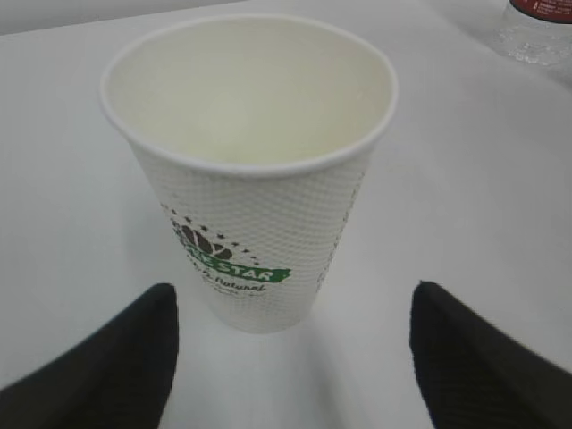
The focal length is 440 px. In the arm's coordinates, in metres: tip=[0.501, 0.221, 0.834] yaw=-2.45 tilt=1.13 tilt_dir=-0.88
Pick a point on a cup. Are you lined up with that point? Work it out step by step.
Cup: pixel (249, 169)
Spot straight below the gripper: (287, 417)
Error right in the image ≈ -0.012 m
Error up in the image ≈ 0.020 m
Image right, in the arm's axes = (cos(yaw), sin(yaw)) = (cos(-2.45), sin(-2.45)) = (-0.770, -0.638)
Image up, in the arm's axes = (-sin(yaw), cos(yaw)) = (0.638, -0.770)
Move = error right × image right + error up × image up = -0.012 × (-0.770, -0.638) + 0.020 × (0.638, -0.770) = (0.022, -0.008) m
Target = tip + move = (0.501, 0.221) + (0.022, -0.008) = (0.523, 0.213) m
Length of the move = √(0.022² + (-0.008)²) = 0.023 m
Lined up (within 0.02 m)? 0.023 ≥ 0.02, so no
